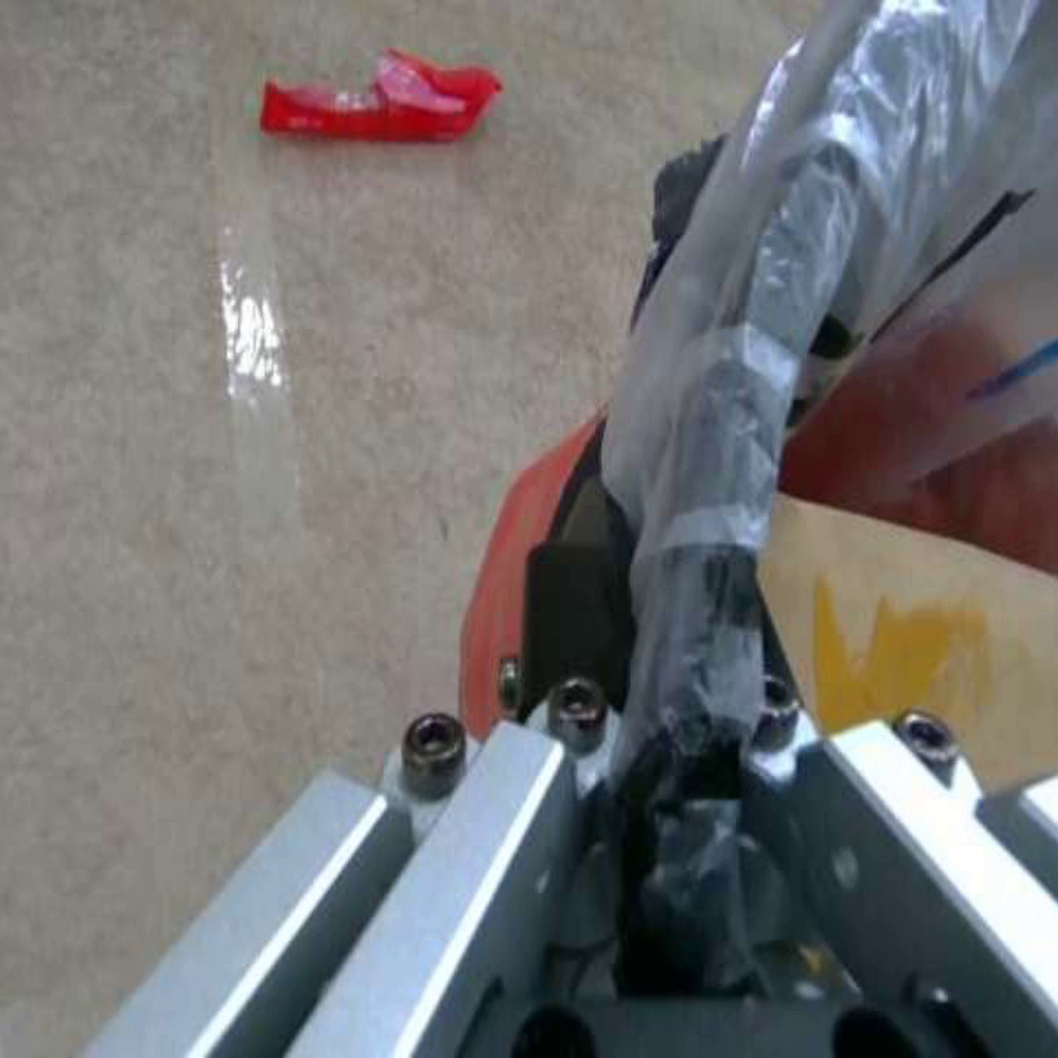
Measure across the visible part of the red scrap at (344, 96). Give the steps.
Actual span ~ 21.8 cm
Edge pixels: (263, 96), (494, 96)
Span in pixels = 494 - 263 = 231 px
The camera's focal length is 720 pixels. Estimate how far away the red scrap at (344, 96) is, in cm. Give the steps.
Distance = focal length * actual span / span in pixels = 720 * 21.8 / 231 = 67.9 cm
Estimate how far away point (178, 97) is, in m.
0.588
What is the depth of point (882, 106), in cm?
9.4
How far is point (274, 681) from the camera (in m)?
0.452
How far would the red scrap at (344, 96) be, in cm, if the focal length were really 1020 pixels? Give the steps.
Distance = focal length * actual span / span in pixels = 1020 * 21.8 / 231 = 96.3 cm
